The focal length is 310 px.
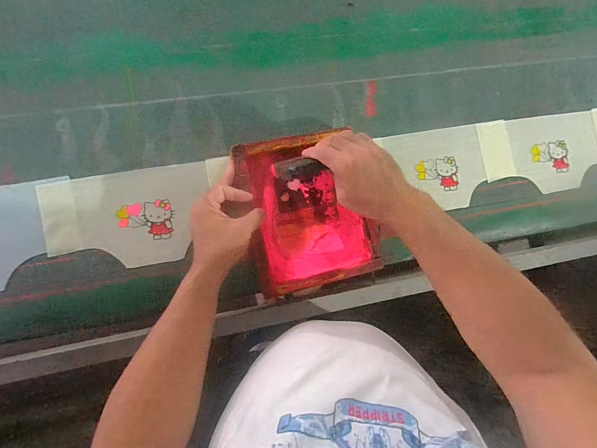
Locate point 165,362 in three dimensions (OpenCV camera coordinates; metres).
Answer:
(-0.159, 0.166, 0.371)

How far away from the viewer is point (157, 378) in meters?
0.362

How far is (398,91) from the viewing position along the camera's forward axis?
0.573m

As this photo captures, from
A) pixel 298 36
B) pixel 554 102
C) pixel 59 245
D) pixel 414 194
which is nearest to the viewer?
pixel 414 194

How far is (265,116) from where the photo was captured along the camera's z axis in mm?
544

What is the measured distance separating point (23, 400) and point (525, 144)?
7.291 feet

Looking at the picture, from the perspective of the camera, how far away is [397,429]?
293 mm

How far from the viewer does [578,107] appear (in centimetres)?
64.7

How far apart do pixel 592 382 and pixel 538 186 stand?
0.439 m

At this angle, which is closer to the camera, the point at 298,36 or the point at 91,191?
the point at 91,191

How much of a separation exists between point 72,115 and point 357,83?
482 millimetres

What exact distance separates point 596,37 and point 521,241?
479 millimetres

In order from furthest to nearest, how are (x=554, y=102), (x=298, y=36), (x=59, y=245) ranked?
(x=554, y=102)
(x=298, y=36)
(x=59, y=245)

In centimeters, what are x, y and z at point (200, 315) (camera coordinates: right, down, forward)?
(-12.8, 12.0, 40.7)

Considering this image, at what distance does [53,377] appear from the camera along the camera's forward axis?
1591 millimetres

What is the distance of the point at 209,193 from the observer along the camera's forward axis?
0.437 meters

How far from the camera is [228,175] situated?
1.608 feet

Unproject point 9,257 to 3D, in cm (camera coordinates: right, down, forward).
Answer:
(-43.3, 5.0, 46.5)

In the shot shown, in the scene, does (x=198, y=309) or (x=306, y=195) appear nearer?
(x=198, y=309)

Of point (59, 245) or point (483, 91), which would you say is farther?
point (483, 91)

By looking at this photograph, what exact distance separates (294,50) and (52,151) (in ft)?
1.446

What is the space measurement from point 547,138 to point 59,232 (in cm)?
90.4

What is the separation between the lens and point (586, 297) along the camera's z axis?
1.004m
